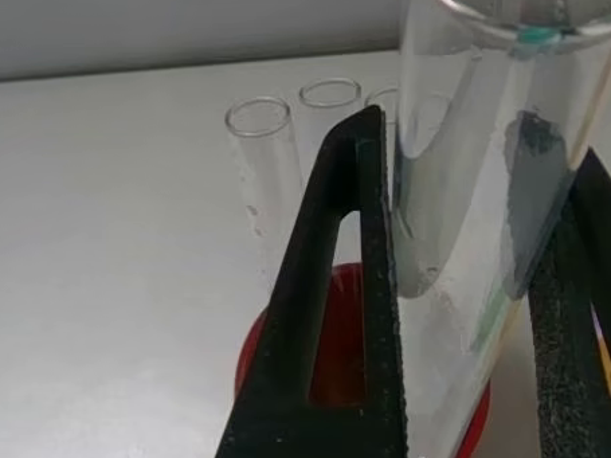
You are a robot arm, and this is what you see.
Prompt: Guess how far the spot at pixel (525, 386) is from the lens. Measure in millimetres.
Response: 369 millimeters

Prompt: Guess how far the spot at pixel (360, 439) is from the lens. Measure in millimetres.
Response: 80 millimeters

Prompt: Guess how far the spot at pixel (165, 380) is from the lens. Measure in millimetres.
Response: 397 millimeters

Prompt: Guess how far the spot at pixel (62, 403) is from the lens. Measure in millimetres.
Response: 400 millimeters

